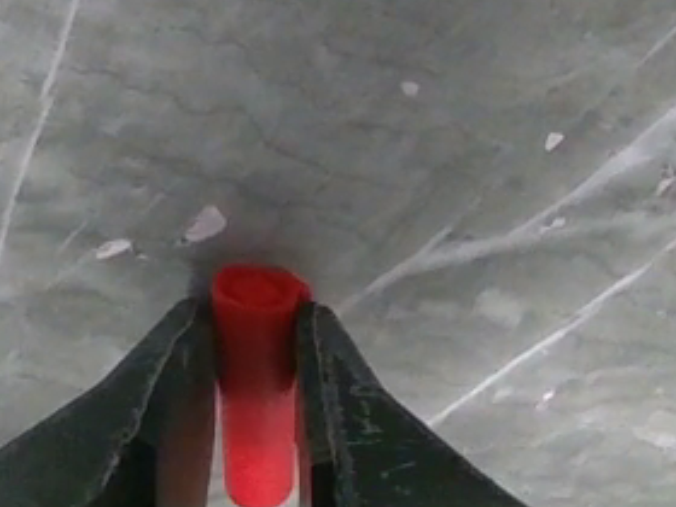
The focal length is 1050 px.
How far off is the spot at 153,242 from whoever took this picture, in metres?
0.142 meters
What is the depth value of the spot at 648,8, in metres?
0.135 meters
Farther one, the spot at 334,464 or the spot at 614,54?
The spot at 614,54
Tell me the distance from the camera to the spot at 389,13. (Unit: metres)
0.129 meters
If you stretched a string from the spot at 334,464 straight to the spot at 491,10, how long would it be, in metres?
0.067 meters
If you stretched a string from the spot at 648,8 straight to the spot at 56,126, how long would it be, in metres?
0.077 meters
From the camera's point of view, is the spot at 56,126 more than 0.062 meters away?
Yes
